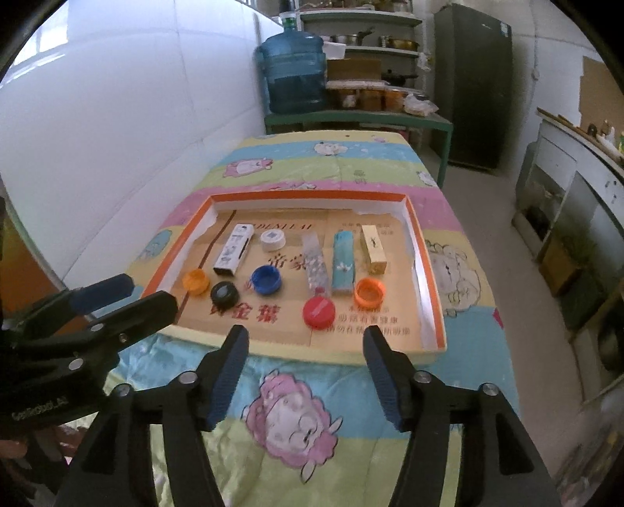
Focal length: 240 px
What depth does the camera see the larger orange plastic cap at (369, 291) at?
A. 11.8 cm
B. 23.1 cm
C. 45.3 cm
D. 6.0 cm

B

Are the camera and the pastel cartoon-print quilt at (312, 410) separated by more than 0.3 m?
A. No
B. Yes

A

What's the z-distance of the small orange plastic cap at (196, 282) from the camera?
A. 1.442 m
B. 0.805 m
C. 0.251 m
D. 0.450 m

C

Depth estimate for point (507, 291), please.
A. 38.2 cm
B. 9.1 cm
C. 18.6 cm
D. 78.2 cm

D

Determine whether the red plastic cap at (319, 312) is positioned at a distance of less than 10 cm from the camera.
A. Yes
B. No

B

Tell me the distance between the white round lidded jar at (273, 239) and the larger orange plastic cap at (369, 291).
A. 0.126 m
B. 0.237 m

A

